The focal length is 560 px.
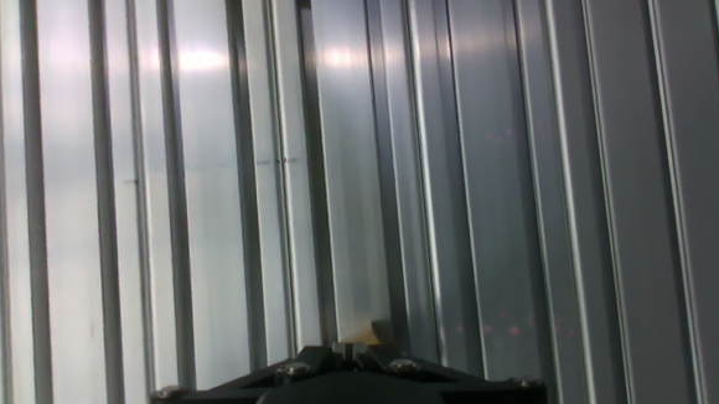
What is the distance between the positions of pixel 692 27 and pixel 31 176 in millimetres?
386

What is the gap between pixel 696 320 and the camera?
1.016 ft

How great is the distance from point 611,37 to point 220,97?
22.7 cm

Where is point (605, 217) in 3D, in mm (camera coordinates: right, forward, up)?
(138, 314, -9)

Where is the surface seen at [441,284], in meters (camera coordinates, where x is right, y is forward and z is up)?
(0.046, 0.313, -0.046)

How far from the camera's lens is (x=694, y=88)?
31.9 centimetres

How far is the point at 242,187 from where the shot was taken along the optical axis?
1.043 ft

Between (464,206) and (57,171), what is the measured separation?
23.1cm

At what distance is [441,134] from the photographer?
1.046 ft

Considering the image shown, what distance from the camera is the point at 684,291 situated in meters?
0.311

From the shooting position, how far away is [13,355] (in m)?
0.312

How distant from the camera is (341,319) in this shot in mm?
312

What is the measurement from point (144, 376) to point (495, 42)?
272mm

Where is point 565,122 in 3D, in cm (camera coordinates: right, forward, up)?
(11.7, 31.8, 4.5)

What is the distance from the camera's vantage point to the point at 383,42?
1.060 ft

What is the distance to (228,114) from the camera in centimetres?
32.1

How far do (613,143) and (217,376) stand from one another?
25.6cm

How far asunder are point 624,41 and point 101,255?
0.320 m
